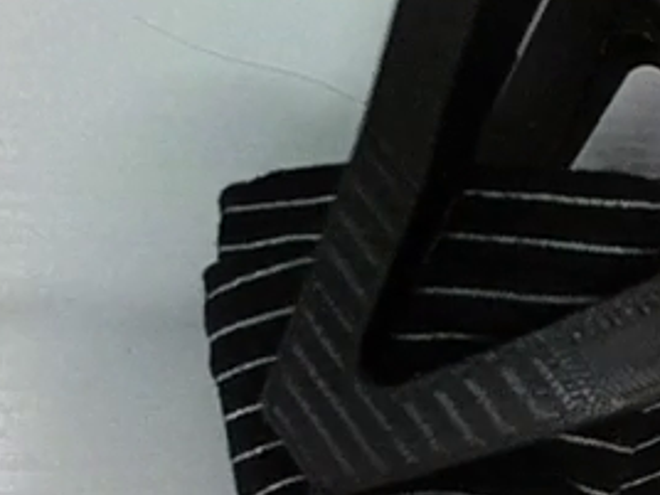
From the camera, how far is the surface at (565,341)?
6.6 cm
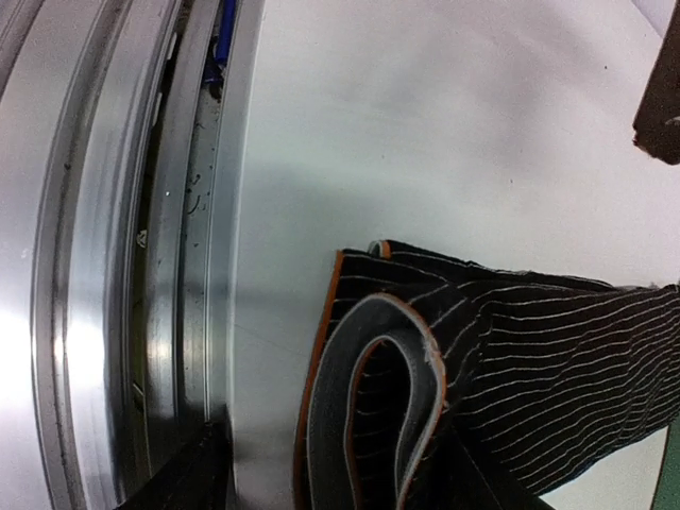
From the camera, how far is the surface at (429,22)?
13.3 cm
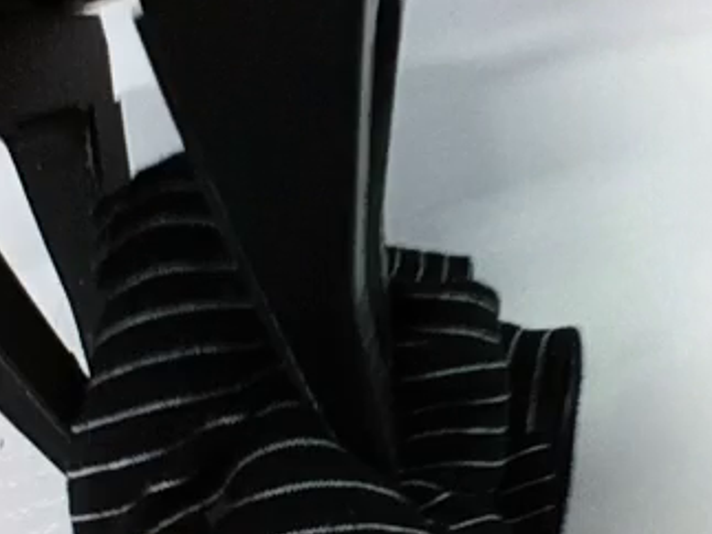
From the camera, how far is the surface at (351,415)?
8.4 cm
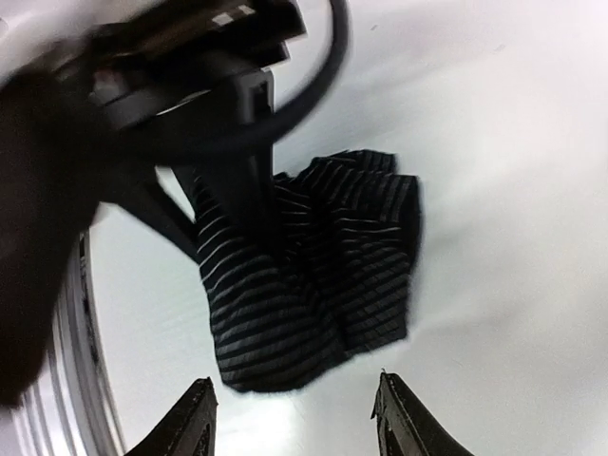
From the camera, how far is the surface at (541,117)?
15.9 cm
